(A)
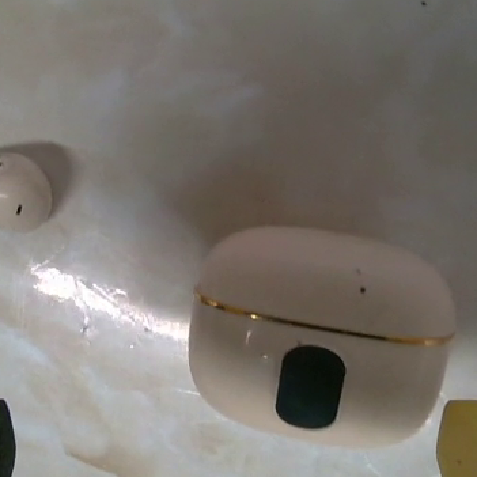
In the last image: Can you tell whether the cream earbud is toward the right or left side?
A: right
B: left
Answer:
B: left
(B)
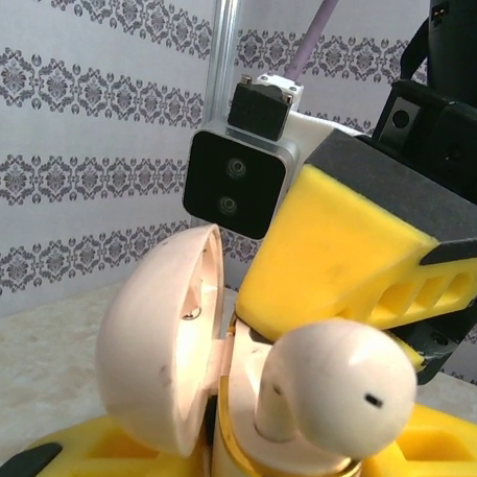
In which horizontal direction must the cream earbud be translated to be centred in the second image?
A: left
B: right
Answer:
A: left
